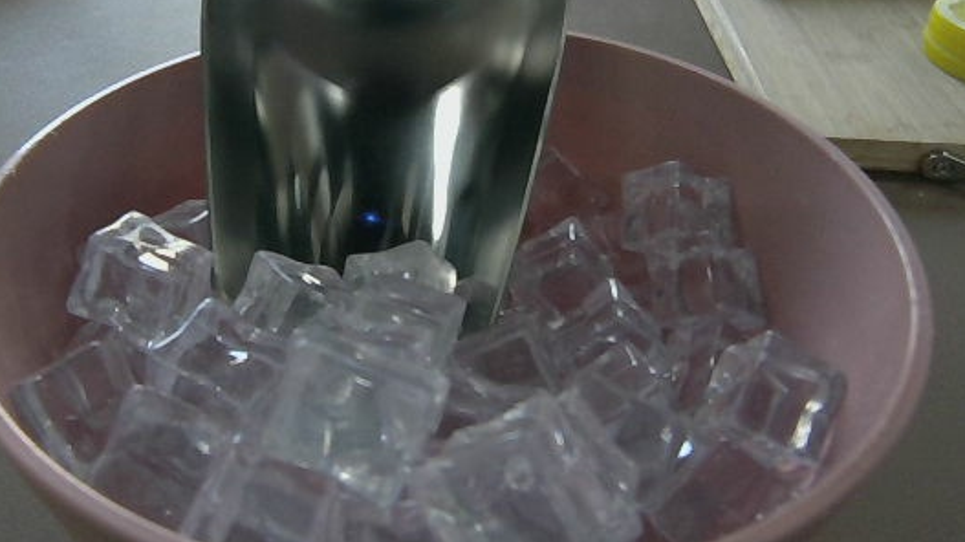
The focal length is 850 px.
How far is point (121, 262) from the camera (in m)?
0.214
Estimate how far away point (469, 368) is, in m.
0.204
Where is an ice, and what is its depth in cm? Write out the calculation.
Position in the image: (167, 475)
Edge pixels: (112, 428), (203, 483)
Size in the image = √((203 − 112)² + (483 − 428)²) = 106 px
True size ≈ 2.1 cm
Depth = focal length × true size / size in the image = 850 × 2.1 / 106 = 16.8 cm
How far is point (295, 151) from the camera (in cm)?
22.2
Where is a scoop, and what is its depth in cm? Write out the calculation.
Position in the image: (383, 0)
Edge pixels: (206, 64), (558, 56)
Size in the image = √((558 − 206)² + (64 − 56)²) = 352 px
True size ≈ 9.3 cm
Depth = focal length × true size / size in the image = 850 × 9.3 / 352 = 22.5 cm
